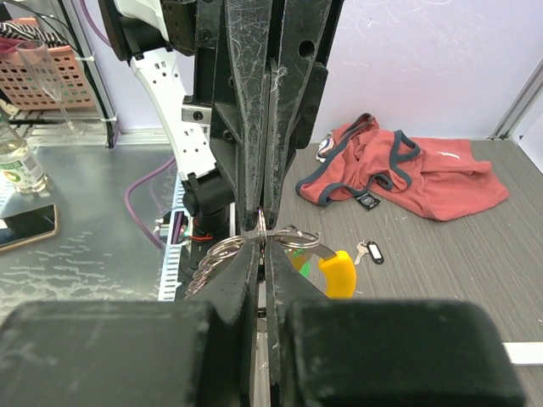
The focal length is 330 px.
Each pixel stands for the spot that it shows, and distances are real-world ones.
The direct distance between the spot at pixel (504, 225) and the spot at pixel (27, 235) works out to 92.2 cm.
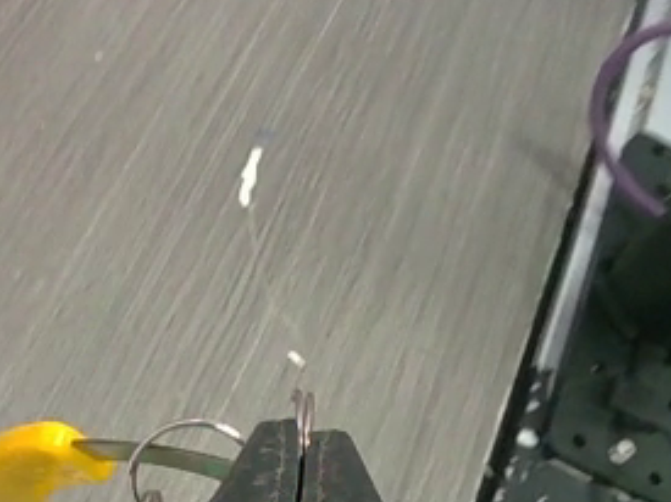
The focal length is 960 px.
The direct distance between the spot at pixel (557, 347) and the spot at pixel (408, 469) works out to 10.0 cm.
